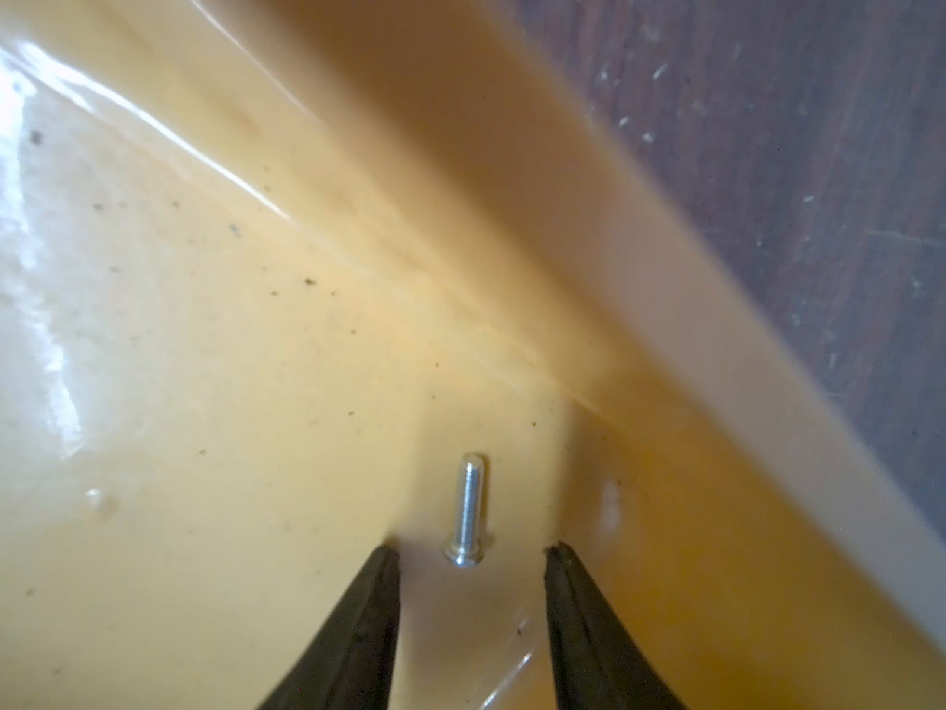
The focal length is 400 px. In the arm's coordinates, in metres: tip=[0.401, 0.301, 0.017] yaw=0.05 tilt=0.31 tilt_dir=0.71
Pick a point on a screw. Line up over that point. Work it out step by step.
Screw: at (463, 545)
Spot straight below the gripper: (463, 562)
Error right in the picture ≈ 0.000 m
Error up in the picture ≈ 0.005 m
Picture right, in the arm's axes = (cos(yaw), sin(yaw)) = (cos(0.05), sin(0.05)) = (0.999, 0.050)
Picture up, in the arm's axes = (-sin(yaw), cos(yaw)) = (-0.050, 0.999)
Move = error right × picture right + error up × picture up = 0.000 × (0.999, 0.050) + 0.005 × (-0.050, 0.999) = (0.000, 0.005) m
New position = tip + move = (0.401, 0.301) + (0.000, 0.005) = (0.401, 0.306) m
Length of the move = √(0.000² + 0.005²) = 0.005 m
Lined up before moving (within 0.02 m)? 0.005 < 0.02, so yes
